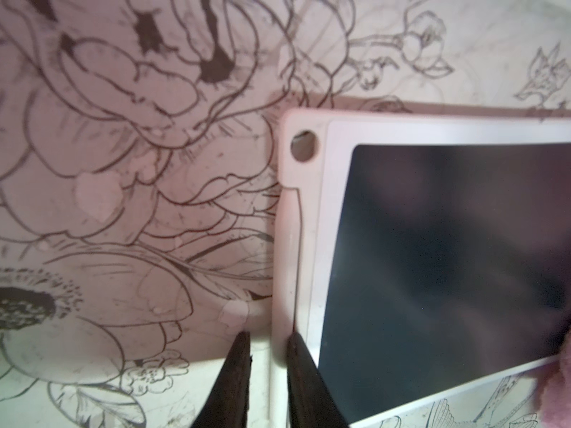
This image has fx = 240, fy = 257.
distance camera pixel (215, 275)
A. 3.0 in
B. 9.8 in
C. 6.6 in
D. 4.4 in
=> A
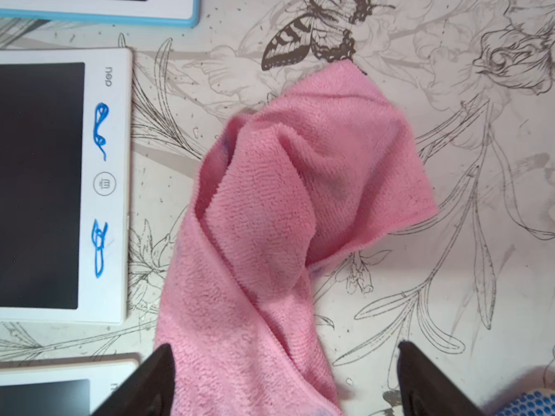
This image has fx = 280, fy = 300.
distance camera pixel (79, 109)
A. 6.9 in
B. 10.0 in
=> A
